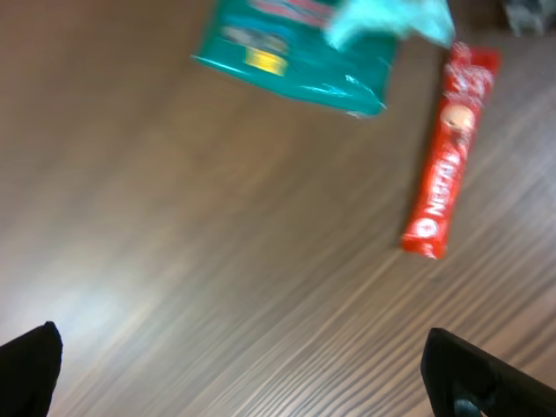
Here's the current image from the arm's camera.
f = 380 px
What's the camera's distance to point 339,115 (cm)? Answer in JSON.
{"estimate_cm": 30.5}
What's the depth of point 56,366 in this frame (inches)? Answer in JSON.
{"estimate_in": 3.5}
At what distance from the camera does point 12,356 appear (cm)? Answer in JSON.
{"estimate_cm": 7.1}
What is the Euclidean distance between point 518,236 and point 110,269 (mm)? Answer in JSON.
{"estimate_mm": 342}
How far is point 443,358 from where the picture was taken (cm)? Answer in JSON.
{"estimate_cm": 9.0}
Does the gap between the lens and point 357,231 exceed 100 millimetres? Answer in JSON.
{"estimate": true}
